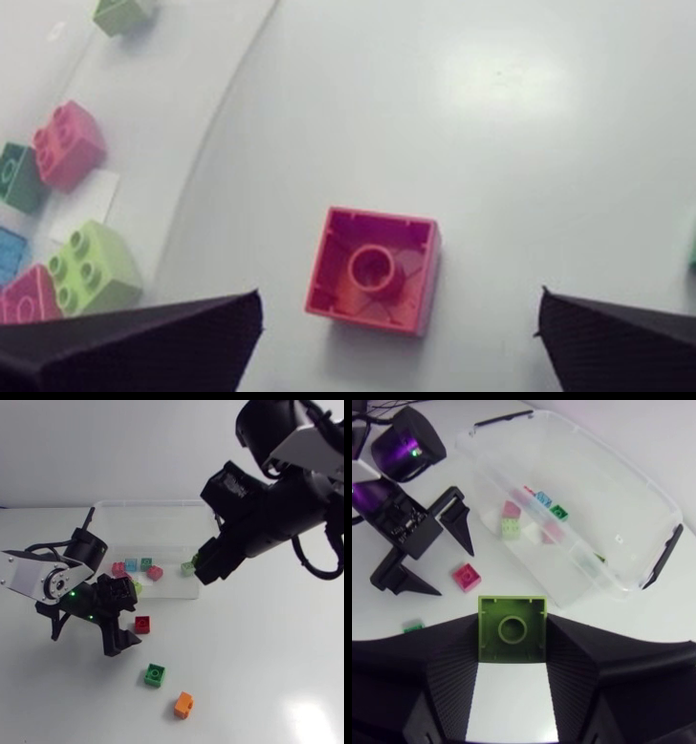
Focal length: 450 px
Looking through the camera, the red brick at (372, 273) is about 13 centimeters away.
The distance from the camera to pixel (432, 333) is 13 centimeters.
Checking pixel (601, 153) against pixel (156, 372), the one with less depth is pixel (156, 372).
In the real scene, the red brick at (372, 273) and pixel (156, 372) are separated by 8 centimeters, point to point.
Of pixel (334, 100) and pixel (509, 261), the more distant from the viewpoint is pixel (334, 100).
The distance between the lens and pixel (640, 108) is 14 centimeters.
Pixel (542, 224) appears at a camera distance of 13 centimeters.
